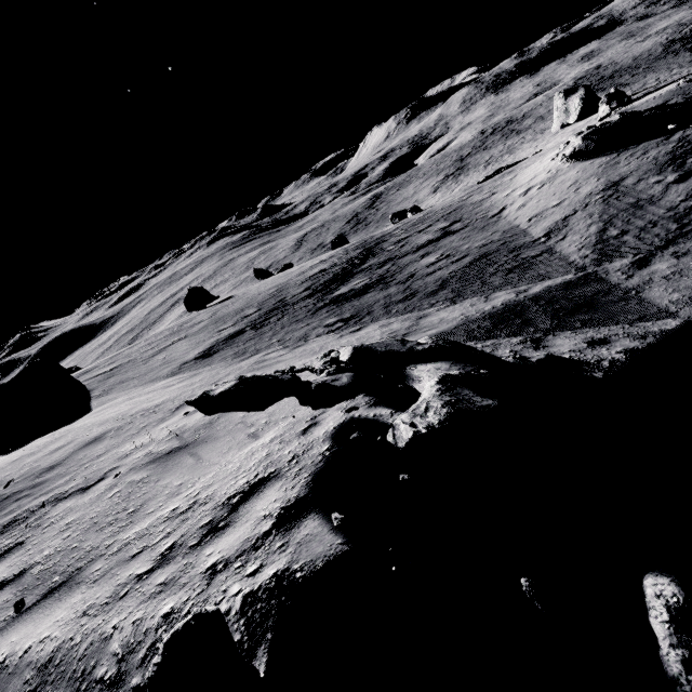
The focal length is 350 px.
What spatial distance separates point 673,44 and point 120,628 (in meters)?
105

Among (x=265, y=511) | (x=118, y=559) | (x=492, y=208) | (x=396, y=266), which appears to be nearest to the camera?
(x=265, y=511)

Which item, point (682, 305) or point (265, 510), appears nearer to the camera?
point (265, 510)

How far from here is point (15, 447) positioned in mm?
11305

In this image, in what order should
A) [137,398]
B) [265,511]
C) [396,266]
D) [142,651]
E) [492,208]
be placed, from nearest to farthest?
1. [142,651]
2. [265,511]
3. [137,398]
4. [396,266]
5. [492,208]

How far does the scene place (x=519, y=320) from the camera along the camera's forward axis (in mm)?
8547

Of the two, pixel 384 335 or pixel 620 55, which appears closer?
pixel 384 335

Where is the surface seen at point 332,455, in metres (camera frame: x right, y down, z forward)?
(-0.14, 1.16, 3.65)

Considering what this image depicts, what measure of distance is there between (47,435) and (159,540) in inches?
387

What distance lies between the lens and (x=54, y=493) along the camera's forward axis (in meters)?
6.36

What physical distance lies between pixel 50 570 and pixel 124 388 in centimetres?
1216

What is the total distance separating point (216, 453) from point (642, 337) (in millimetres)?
7788

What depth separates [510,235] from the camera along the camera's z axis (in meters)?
14.9

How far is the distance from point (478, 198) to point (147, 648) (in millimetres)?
25336

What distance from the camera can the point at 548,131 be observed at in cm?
5291

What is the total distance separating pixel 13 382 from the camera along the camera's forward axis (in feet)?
48.3

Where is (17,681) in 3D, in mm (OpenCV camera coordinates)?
(-2440, 2496, 2572)

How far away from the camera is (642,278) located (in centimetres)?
927

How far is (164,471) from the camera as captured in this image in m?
5.50

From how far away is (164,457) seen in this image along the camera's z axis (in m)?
5.96

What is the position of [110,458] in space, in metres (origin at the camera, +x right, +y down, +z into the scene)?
(-4.76, 2.29, 7.00)

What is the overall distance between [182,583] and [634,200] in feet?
56.5
